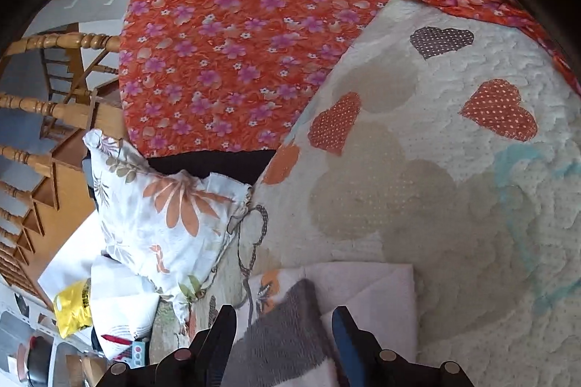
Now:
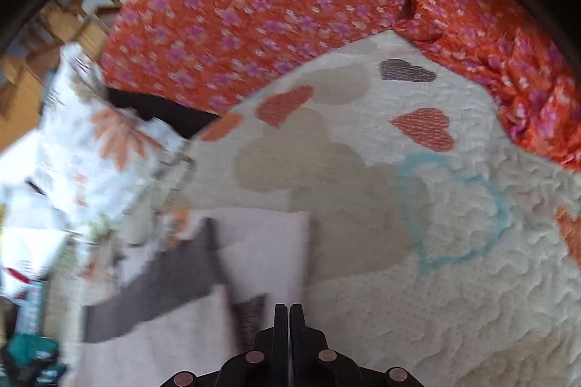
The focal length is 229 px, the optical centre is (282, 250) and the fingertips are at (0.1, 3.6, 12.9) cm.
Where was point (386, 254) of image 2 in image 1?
[501, 298]
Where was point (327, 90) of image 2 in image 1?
[374, 92]
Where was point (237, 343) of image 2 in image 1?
out of view
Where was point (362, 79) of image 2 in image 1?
[405, 66]
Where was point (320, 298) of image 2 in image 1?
[433, 359]
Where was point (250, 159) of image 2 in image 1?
[325, 200]
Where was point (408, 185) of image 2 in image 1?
[509, 199]
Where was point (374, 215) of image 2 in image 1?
[483, 249]
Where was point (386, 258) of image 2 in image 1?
[502, 303]
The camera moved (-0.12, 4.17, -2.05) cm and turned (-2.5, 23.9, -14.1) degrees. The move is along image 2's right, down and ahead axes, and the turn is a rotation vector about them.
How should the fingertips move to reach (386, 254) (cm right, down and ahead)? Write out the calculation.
Match in image 1: (501, 298)
Lens distortion: too large to triangulate
Depth by eye: about 13.7 cm
Right of the camera: about 6.7 cm
Down from the camera: about 0.3 cm
Offset = (right, down, depth) - fingertips = (6.7, 0.3, 13.7) - (0.1, 3.6, 12.9) = (6.6, -3.3, 0.8) cm
Between the fingers? no
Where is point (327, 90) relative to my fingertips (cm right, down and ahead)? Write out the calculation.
Match in image 1: (374, 92)
Lens distortion: too large to triangulate
Depth by eye: about 22.2 cm
Right of the camera: about 5.4 cm
Down from the camera: about -19.2 cm
Offset = (right, down, depth) - fingertips = (5.4, -19.2, 22.2) - (0.1, 3.6, 12.9) = (5.3, -22.8, 9.3) cm
Between the fingers? no
